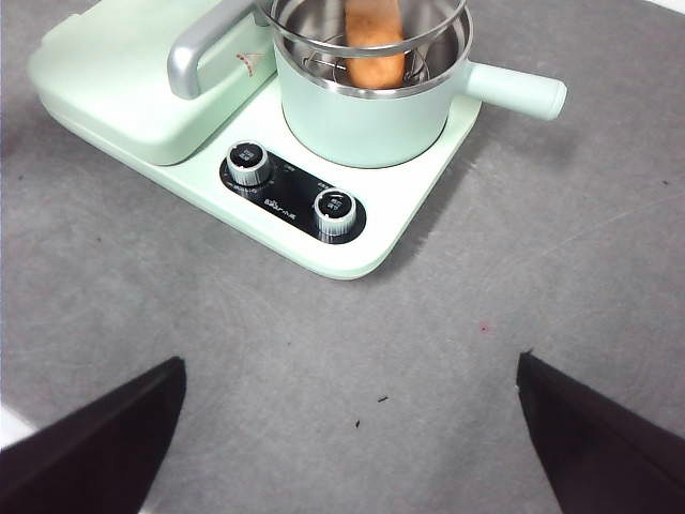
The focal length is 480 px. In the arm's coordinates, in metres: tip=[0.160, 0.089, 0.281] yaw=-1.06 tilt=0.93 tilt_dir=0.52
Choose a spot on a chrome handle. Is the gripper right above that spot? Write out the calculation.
Chrome handle: pixel (191, 45)
Spot straight below the gripper: (353, 491)
Error right in the image ≈ -0.128 m
Error up in the image ≈ 0.294 m
Image right, in the arm's axes = (cos(yaw), sin(yaw)) = (cos(-1.06), sin(-1.06)) = (0.489, -0.872)
Image up, in the arm's axes = (-sin(yaw), cos(yaw)) = (0.872, 0.489)
Move = error right × image right + error up × image up = -0.128 × (0.489, -0.872) + 0.294 × (0.872, 0.489) = (0.194, 0.255) m
Target = tip + move = (0.160, 0.089) + (0.194, 0.255) = (0.354, 0.344) m
Distance to move = √(0.194² + 0.255²) = 0.320 m
Lined up (within 0.02 m)? 0.320 ≥ 0.02, so no
